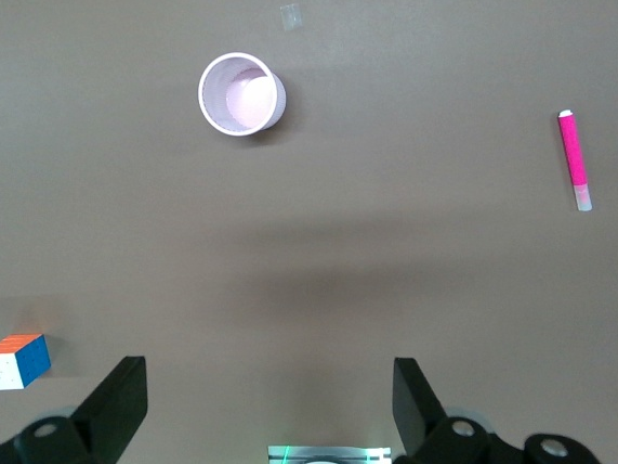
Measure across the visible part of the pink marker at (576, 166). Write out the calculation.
Actual size ≈ 13.4 cm
Endpoints: (565, 111), (585, 211)
Size in pixels = √((585 - 565)² + (211 - 111)²) = 102 px
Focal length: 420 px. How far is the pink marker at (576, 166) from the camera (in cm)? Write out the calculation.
Depth = focal length · actual size / size in pixels = 420 · 13.4 / 102 = 55.2 cm
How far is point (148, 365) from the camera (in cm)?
66.8
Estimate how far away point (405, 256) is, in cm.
58.2
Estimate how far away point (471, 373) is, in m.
0.613
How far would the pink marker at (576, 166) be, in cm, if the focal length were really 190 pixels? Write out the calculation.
Depth = focal length · actual size / size in pixels = 190 · 13.4 / 102 = 25.0 cm
